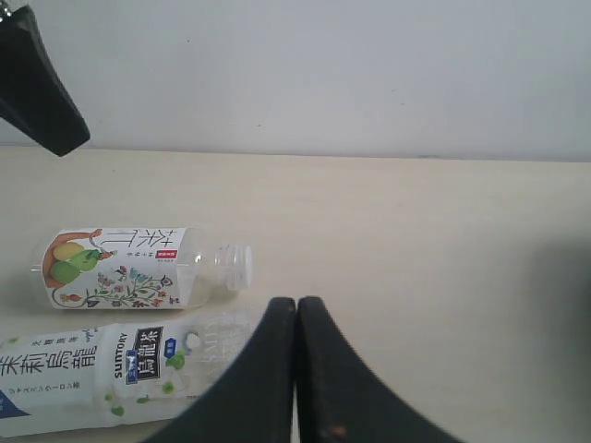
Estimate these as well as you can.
Input: Which of the two, the blue-label bottle seen at x=93, y=374 or the pear-label bottle seen at x=139, y=268, is further from the camera?
Output: The pear-label bottle.
Input: Given the pale desk seen at x=443, y=240 and the point at x=117, y=83, return the one farther from the camera.
Output: The point at x=117, y=83.
Input: How far off is the point at x=455, y=299 from whoever took this picture, in cm?
Output: ~41.4 centimeters.
